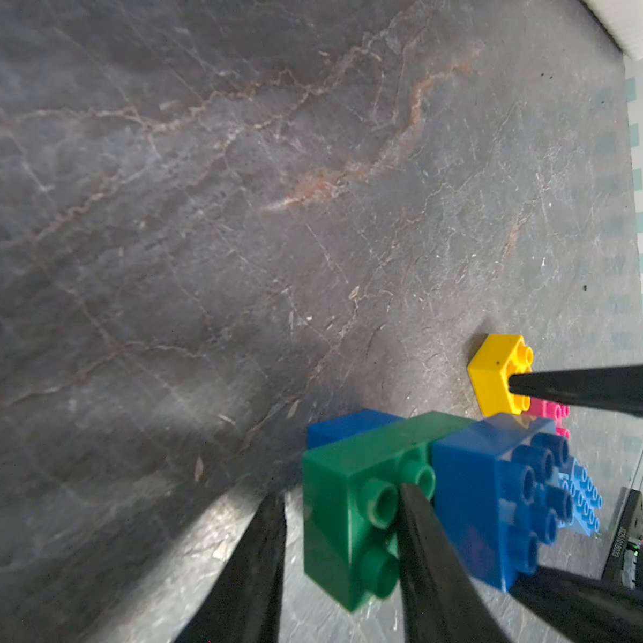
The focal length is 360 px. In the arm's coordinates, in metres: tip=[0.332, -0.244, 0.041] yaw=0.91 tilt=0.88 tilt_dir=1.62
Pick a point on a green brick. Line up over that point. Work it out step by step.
Green brick: pixel (350, 529)
Where the gripper would land: (335, 515)
Gap right in the picture ≈ -0.004 m
Gap up in the picture ≈ 0.002 m
Picture right, in the arm's axes = (cos(yaw), sin(yaw)) = (cos(0.91), sin(0.91)) = (0.614, 0.790)
Picture up, in the arm's axes = (-sin(yaw), cos(yaw)) = (-0.790, 0.614)
Move = gap right * picture right + gap up * picture up = -0.004 * (0.614, 0.790) + 0.002 * (-0.790, 0.614) = (-0.004, -0.002) m
Target = tip + move = (0.332, -0.244) + (-0.004, -0.002) = (0.328, -0.246) m
Length of the move = sqrt((-0.004)^2 + (-0.002)^2) = 0.004 m
Lined up already (within 0.02 m)? 0.004 < 0.02, so yes
